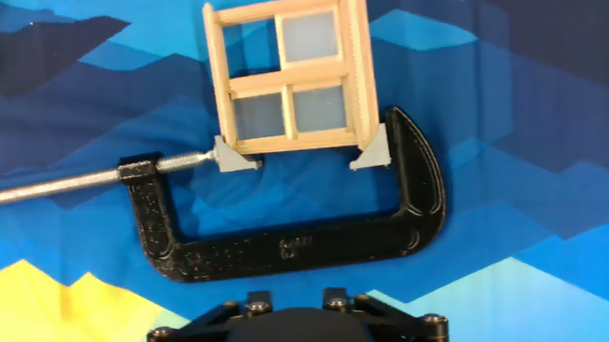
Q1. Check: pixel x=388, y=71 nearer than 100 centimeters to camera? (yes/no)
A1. Yes

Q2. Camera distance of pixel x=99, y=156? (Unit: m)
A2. 0.46 meters

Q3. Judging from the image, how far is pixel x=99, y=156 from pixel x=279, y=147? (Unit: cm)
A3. 19 centimeters

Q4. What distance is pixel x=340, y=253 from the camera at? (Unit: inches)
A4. 16 inches

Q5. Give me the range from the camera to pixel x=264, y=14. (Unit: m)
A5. 0.41 meters

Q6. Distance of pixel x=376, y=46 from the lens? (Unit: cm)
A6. 42 centimeters

